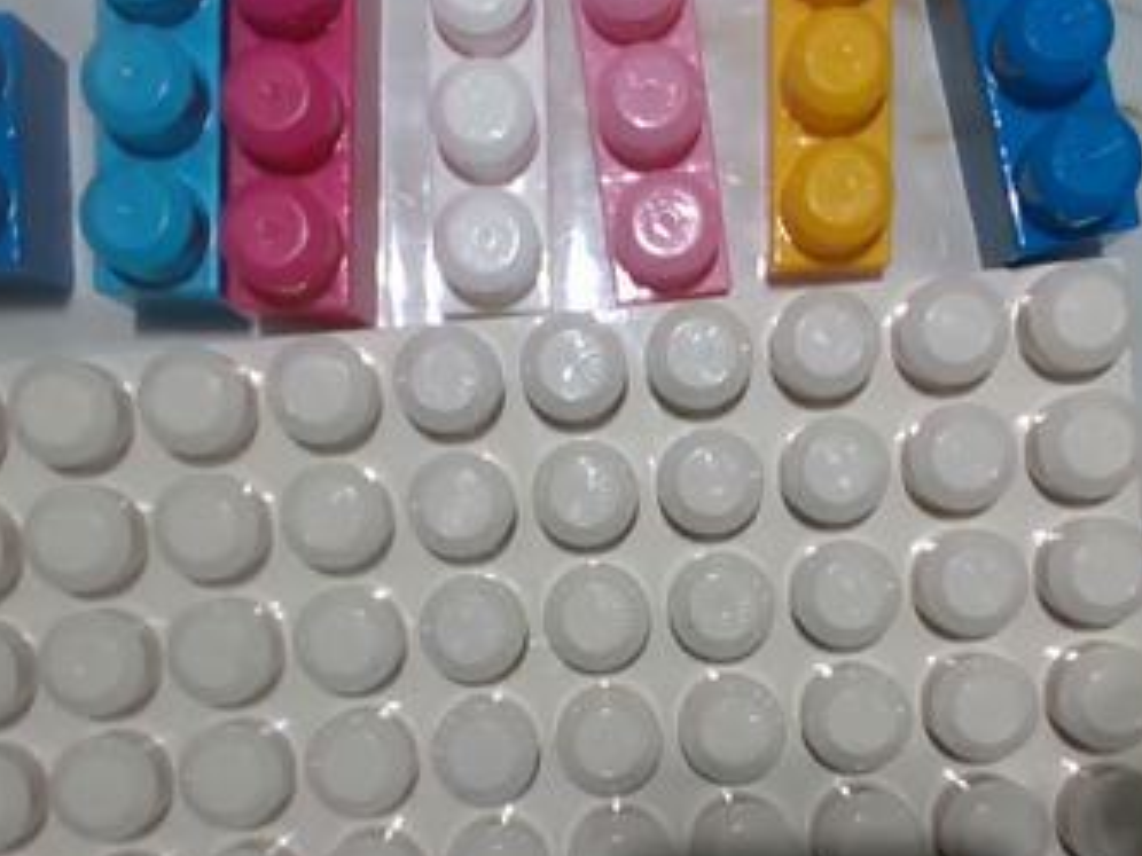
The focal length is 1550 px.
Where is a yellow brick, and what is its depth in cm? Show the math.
Position in the image: (834, 194)
Endpoints: (768, 123), (889, 123)
Size in the image = 889 - 768 = 121 px
True size ≈ 3.1 cm
Distance = focal length × true size / size in the image = 1550 × 3.1 / 121 = 39.7 cm
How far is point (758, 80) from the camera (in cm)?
42.0
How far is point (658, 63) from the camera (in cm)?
39.1
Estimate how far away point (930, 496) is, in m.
0.393
